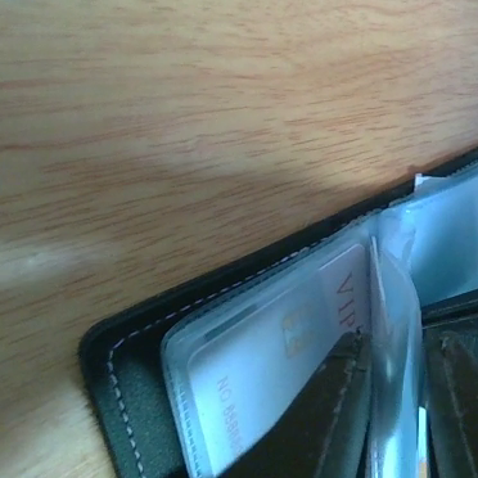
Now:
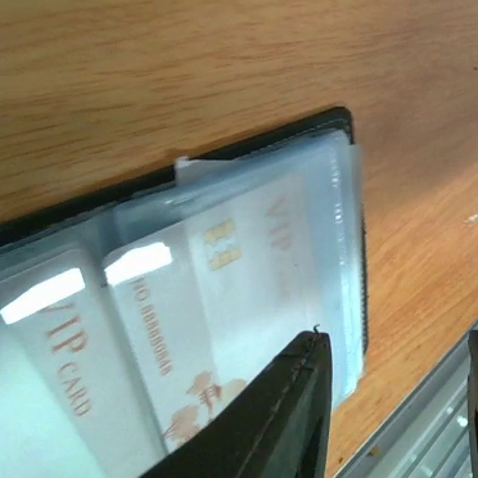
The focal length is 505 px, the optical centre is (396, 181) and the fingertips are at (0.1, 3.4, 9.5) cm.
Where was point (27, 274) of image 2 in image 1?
[334, 262]
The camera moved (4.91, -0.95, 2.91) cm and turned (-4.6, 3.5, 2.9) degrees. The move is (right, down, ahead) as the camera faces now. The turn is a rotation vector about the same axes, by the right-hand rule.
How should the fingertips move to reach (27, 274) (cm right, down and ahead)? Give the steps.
Same point in image 1: (334, 262)
Lens distortion: small
Without the rotation = (334, 262) rotated by (4.6, -3.5, -2.9) degrees = (306, 225)
Shift in x = 306 - 27 = 279 px
Pixels from centre = 306 - 396 = -90 px
Depth = (focal length * move right - pixels from centre * move ahead) / shift = (505 * 4.91 - (-90) * 2.91) / 279 = (2479.55 - (-261.9)) / 279 = 2741.45 / 279 = 9.8 cm
Right of the camera = (x - centre x) * depth / focal length = (27 - 396) * 9.8 / 505 = -7.2 cm
Down from the camera = (y - centre y) * depth / focal length = (274 - 181) * 9.8 / 505 = 1.8 cm
Offset = (right, down, depth) - fingertips = (-7.2, 1.8, 9.8) - (0.1, 3.4, 9.5) = (-7.3, -1.6, 0.3) cm
Would the fingertips close on that exact spot? no
